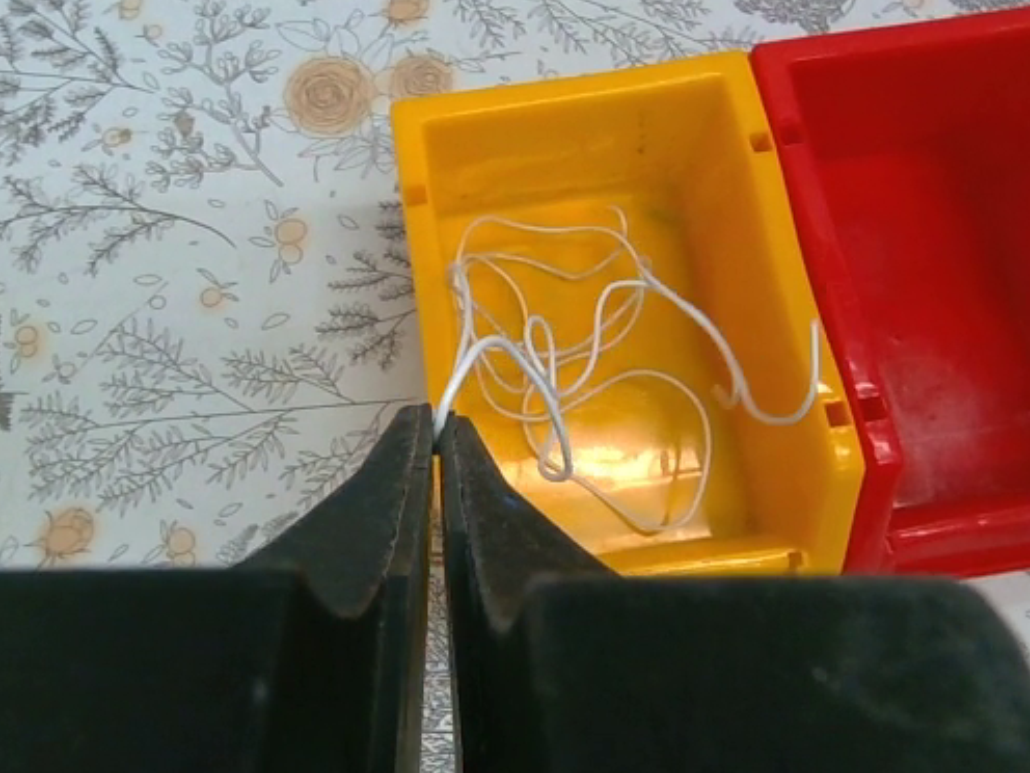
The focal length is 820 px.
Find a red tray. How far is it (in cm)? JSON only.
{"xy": [952, 150], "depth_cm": 32.7}
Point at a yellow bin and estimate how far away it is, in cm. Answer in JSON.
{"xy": [665, 144], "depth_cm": 29.7}
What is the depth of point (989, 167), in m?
0.314
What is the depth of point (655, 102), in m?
0.270
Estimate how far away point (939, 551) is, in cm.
25.8
